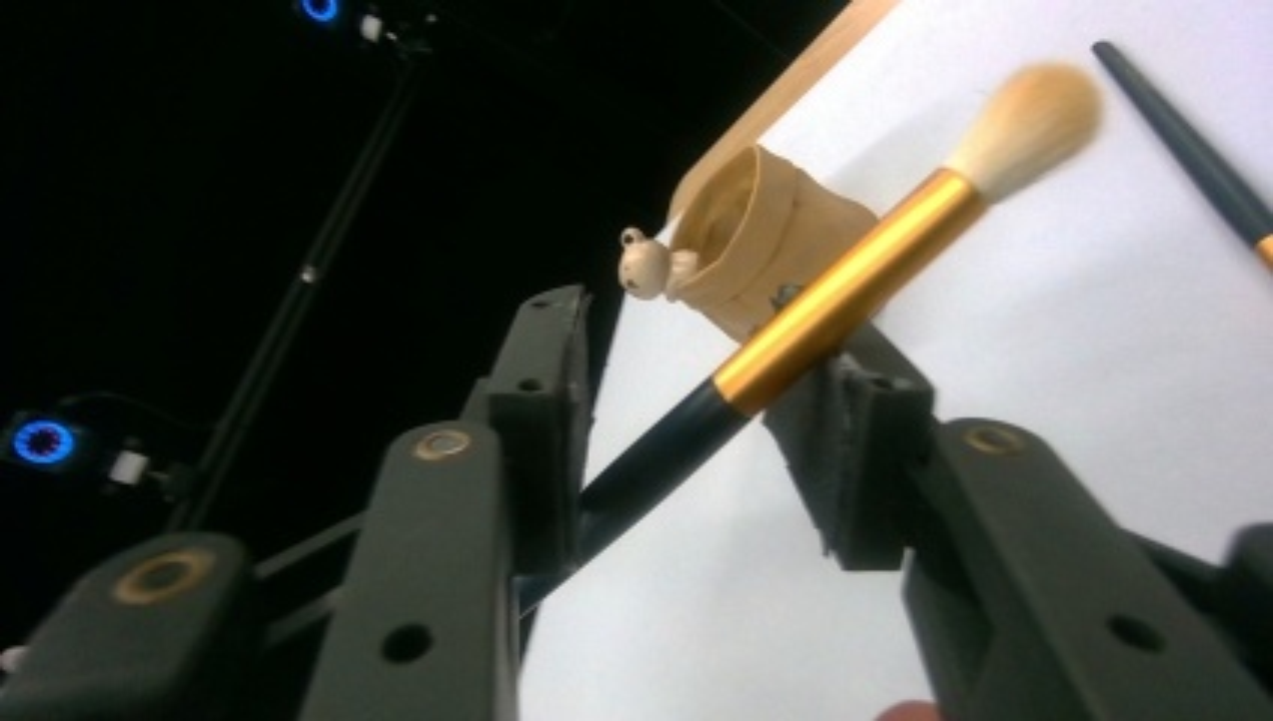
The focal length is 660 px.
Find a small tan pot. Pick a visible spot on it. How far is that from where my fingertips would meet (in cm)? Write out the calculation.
Where the fingertips would meet: pixel (687, 398), depth ≈ 11.2 cm
Small tan pot: pixel (767, 226), depth ≈ 26.0 cm
Ahead = object depth - fingertip depth = 26.0 - 11.2 = 14.8 cm
Right of the fingertips ≈ 4.3 cm
Down from the fingertips ≈ -6.0 cm
Total distance = sqrt(ahead^2 + right^2 + down^2) = sqrt(14.8^2 + 4.3^2 + (-6.0)^2) = 16.5 cm
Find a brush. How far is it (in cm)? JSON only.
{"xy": [1031, 127], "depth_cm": 8.0}
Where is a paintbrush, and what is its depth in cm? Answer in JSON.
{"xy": [1238, 205], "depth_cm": 16.3}
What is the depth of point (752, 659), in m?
0.274
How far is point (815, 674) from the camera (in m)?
0.239
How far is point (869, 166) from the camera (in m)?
0.335
